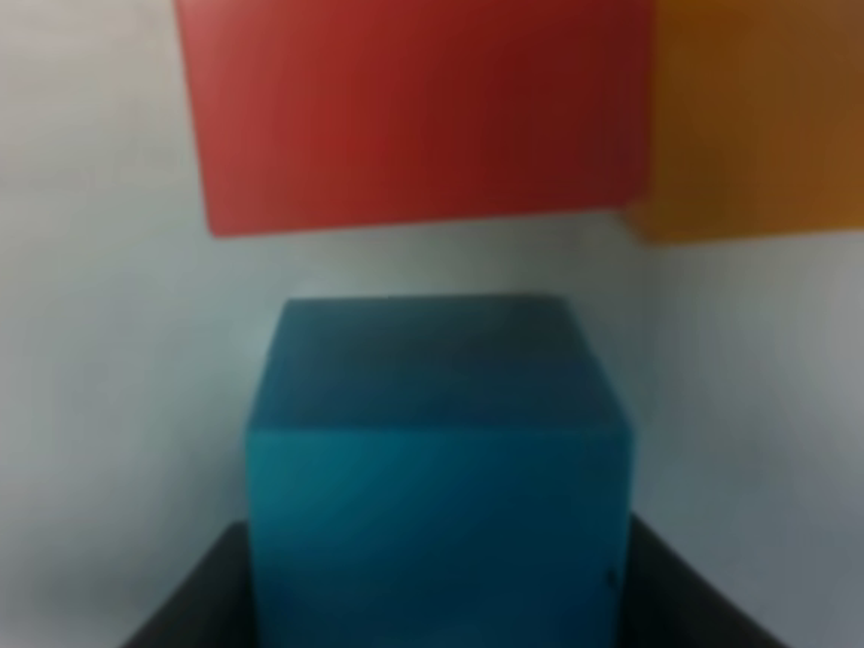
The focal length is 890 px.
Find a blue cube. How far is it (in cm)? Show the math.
Pixel: (437, 483)
Edge pixels: (247, 492), (629, 492)
Span in pixels = 629 - 247 = 382 px
Real span ≈ 4.0 cm
Depth = focal length * real span / span in pixels = 890 * 4.0 / 382 = 9.3 cm
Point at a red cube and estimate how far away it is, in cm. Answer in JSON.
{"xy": [409, 101], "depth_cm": 8.7}
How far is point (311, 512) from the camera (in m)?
0.094
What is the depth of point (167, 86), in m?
0.110
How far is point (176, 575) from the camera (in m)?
0.136
